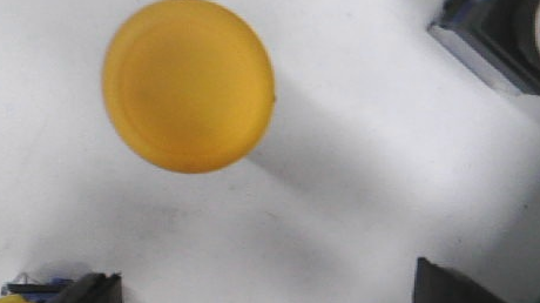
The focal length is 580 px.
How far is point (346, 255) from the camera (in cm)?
22.1
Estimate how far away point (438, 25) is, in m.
0.193
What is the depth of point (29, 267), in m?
0.212
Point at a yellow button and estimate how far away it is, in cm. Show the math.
Position in the image: (188, 72)
Edge pixels: (103, 85), (274, 85)
Size in the image = 274 − 103 = 171 px
Physical size ≈ 3.7 cm
Depth = focal length × physical size / size in the image = 580 × 3.7 / 171 = 12.5 cm
